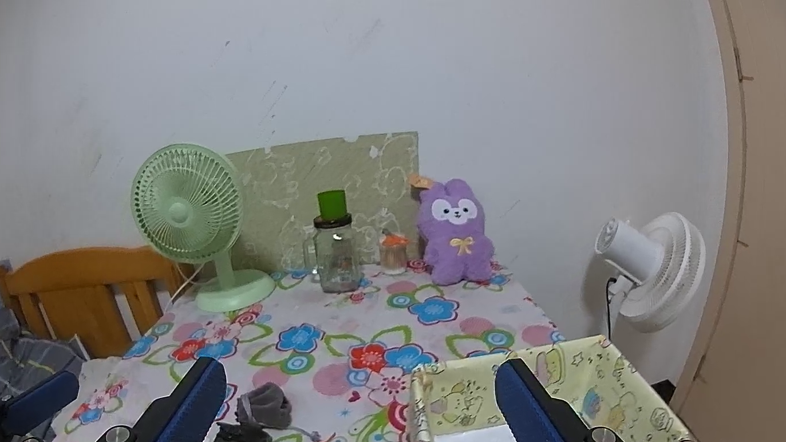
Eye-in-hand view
Which is horizontally closer to the right edge of the image, the green fan located at (x=186, y=196) or the purple plush rabbit located at (x=450, y=219)?
1. the green fan
2. the purple plush rabbit
2.
If the image is rotated 180 degrees, which side of the green fan located at (x=186, y=196) does the white fan located at (x=656, y=260) end up on: left or right?
1. right
2. left
2.
When the yellow patterned box located at (x=587, y=374) is dragged toward the photo's centre, which side of it leads, left or right?
1. left
2. right
1.
To put a marker next to the purple plush rabbit located at (x=450, y=219) on the side nearest the white fan located at (x=656, y=260), should it go on the right or left of the purple plush rabbit located at (x=450, y=219) in the photo?
1. left
2. right
2.
